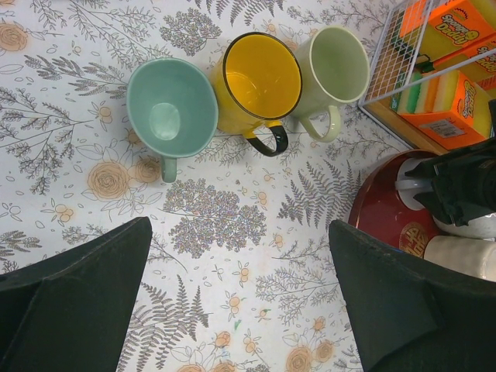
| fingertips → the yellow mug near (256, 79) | 25.8 cm. |
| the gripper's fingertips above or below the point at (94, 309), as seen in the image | Above. |
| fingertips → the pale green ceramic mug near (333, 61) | 30.4 cm. |
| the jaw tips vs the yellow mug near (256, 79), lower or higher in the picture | Lower. |
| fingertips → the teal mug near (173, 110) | 23.0 cm. |
